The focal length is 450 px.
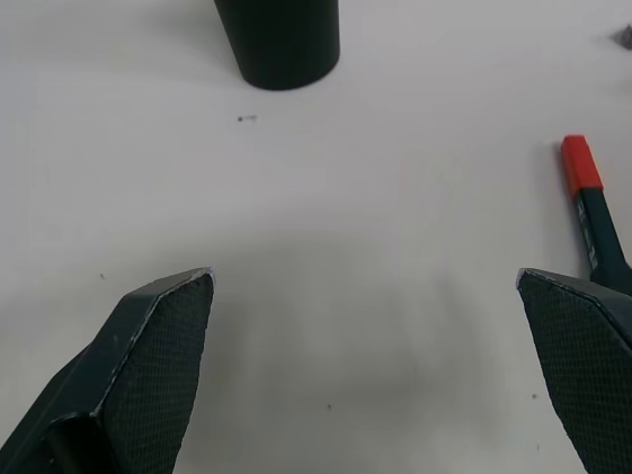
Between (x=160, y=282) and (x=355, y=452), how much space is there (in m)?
0.073

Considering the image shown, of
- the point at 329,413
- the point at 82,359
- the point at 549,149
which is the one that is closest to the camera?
the point at 82,359

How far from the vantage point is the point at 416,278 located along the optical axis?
6.32 inches

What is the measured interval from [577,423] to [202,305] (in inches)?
3.02

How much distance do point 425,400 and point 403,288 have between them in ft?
0.136

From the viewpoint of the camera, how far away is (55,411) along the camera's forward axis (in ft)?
0.187

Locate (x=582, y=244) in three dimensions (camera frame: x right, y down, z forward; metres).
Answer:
(0.101, 0.003, 0.165)

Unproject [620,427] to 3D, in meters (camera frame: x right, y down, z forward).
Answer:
(0.047, 0.029, 0.066)

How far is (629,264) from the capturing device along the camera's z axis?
0.157 m

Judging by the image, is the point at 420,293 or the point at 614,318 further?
the point at 420,293

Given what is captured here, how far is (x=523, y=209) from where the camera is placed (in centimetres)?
17.7

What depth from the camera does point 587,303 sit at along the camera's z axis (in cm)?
7.4

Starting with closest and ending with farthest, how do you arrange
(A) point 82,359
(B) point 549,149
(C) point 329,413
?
(A) point 82,359, (C) point 329,413, (B) point 549,149

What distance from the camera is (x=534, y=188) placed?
183 mm

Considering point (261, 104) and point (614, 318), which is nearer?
point (614, 318)

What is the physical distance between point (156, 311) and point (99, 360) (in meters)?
0.012

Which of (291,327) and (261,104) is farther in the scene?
(261,104)

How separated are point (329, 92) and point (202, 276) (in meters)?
0.169

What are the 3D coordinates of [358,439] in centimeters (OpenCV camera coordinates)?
(1.2, 5.7, 12.4)

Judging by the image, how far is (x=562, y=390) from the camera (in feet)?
0.275

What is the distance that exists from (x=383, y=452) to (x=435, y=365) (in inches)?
1.25

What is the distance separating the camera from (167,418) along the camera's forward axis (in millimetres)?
74

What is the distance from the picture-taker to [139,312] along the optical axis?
0.072 meters
